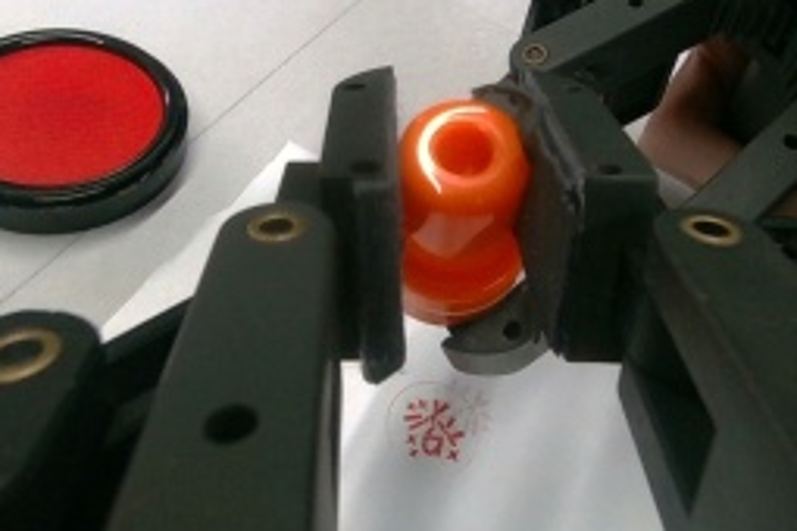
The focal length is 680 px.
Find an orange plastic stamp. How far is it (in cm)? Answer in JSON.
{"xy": [461, 148], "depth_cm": 10.5}
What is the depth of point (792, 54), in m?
0.14
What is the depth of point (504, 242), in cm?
10.7
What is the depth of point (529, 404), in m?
0.18
